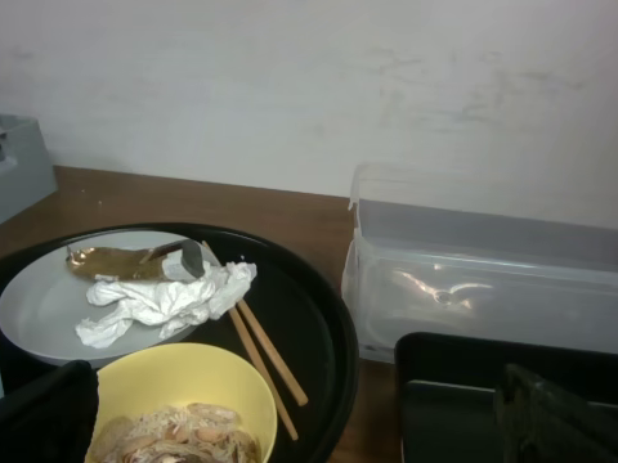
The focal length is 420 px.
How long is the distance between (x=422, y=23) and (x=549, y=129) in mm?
211

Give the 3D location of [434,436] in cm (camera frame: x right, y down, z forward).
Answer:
(8.3, 13.7, 28.0)

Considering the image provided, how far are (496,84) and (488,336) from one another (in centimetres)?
35.1

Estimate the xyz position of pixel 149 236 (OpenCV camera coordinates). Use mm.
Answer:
(-171, 5, 444)

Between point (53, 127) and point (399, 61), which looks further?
point (53, 127)

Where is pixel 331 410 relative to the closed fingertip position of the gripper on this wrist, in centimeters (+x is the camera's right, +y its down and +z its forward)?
(1.9, 8.9, 19.2)

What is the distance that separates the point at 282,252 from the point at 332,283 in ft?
0.199

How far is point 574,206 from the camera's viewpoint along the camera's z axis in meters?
0.445

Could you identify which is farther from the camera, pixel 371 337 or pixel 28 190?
pixel 28 190

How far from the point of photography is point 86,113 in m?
0.631

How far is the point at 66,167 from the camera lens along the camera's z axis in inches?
26.39

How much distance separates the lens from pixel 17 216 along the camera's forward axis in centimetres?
51.7

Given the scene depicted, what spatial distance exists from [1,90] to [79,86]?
14.0 cm

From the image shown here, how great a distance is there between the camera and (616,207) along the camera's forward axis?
44.1cm

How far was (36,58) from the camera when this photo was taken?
23.71 inches

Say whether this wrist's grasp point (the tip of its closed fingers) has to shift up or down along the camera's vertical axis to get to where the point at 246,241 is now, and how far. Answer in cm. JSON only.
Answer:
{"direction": "up", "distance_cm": 2.4}

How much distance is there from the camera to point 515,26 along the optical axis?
0.496m

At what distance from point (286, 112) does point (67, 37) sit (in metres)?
0.333

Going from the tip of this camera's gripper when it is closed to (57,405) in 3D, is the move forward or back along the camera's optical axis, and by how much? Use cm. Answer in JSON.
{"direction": "back", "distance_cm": 1.7}

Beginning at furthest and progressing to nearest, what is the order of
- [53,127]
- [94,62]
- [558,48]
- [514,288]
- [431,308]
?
[53,127] > [94,62] > [558,48] > [431,308] > [514,288]

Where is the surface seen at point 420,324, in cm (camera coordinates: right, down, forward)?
(8.6, 7.3, 32.7)

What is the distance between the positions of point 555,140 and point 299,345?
0.439m

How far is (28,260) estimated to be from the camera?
0.395 m

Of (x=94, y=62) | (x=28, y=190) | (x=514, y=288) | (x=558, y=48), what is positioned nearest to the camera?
(x=514, y=288)

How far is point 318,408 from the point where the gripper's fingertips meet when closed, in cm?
21.8

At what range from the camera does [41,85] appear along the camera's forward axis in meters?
0.620

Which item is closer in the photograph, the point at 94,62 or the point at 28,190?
the point at 28,190
